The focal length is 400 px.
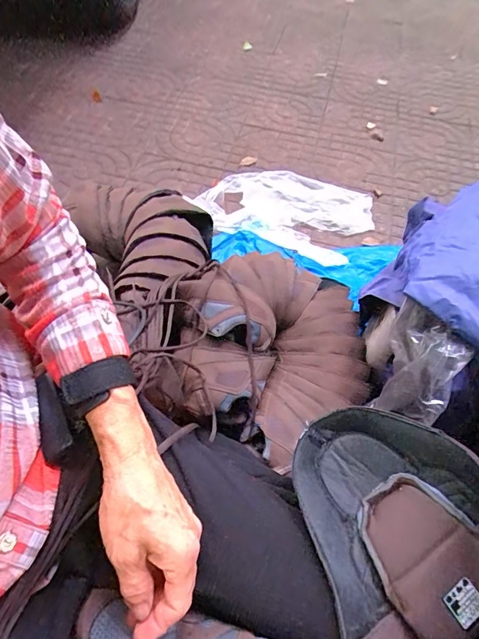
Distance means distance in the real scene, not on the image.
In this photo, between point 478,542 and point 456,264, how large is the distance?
1.177ft

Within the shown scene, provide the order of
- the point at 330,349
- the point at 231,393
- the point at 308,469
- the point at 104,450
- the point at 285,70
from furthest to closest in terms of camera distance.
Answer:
1. the point at 285,70
2. the point at 330,349
3. the point at 231,393
4. the point at 308,469
5. the point at 104,450

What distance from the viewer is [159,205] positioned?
80.3 cm

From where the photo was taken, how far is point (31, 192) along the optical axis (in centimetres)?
28.2

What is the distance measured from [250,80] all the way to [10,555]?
5.590 feet

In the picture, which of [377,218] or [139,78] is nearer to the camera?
[377,218]

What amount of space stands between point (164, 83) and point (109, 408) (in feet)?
4.83

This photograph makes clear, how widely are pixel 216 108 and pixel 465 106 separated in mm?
978

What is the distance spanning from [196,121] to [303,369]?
1118 mm

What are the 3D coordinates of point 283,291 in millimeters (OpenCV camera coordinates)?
(79, -50, 713)

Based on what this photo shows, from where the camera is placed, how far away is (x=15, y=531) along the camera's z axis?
276mm

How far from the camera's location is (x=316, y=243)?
1.05m

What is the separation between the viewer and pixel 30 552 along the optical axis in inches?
10.95

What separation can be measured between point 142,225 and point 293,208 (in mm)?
477

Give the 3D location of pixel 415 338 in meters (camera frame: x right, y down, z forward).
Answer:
(0.250, 0.027, 0.564)

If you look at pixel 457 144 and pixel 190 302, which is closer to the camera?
pixel 190 302

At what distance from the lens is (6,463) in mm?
277

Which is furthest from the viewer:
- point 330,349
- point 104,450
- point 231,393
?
point 330,349

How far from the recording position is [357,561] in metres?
0.33

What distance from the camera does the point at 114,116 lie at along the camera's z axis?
54.10 inches

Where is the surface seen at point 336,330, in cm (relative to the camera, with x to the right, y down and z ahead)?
(17.2, 1.9, 70.9)

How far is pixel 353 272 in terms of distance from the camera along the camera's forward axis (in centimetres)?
100.6

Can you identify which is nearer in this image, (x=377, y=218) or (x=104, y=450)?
(x=104, y=450)
